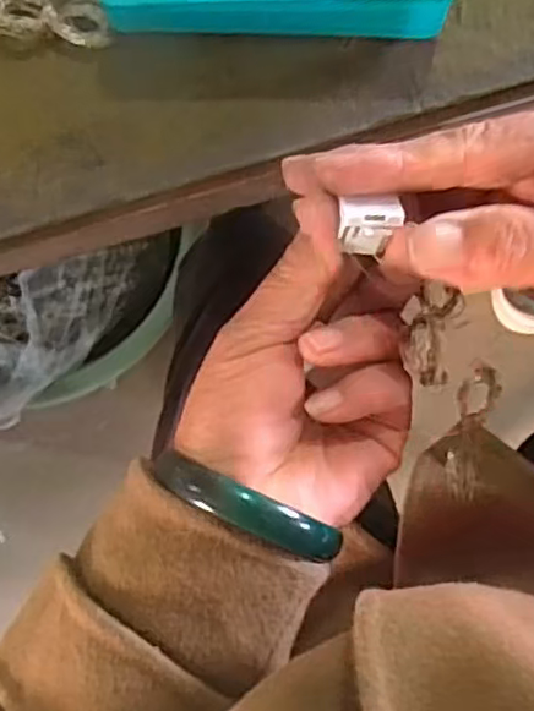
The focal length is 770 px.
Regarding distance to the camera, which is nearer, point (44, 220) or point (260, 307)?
point (260, 307)

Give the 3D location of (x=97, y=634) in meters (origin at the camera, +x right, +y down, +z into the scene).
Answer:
(-0.056, 0.092, 0.247)

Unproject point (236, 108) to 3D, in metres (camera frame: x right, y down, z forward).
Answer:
(-0.012, -0.098, 0.314)

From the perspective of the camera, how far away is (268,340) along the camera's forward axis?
25.5 centimetres

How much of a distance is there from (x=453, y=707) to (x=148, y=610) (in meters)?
0.104

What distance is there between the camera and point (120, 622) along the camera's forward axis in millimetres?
248

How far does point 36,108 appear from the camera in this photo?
0.325 meters

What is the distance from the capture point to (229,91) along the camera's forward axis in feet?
1.033

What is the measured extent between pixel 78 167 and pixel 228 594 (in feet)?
0.604

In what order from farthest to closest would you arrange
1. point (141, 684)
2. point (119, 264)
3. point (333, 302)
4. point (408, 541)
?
point (119, 264)
point (408, 541)
point (333, 302)
point (141, 684)

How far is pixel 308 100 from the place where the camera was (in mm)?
311

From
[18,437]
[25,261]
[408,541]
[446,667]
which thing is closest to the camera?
[446,667]

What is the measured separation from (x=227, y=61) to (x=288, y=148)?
0.138ft

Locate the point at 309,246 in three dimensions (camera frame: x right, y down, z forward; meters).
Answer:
(0.013, -0.035, 0.254)

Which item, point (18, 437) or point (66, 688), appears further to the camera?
point (18, 437)

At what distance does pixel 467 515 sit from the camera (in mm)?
348

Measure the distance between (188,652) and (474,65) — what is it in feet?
0.796

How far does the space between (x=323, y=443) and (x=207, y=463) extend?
4.5 cm

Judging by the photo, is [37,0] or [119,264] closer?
[37,0]

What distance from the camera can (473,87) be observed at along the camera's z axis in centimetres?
30.9

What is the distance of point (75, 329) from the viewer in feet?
2.900

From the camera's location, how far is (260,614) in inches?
9.74

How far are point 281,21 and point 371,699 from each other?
0.239 metres
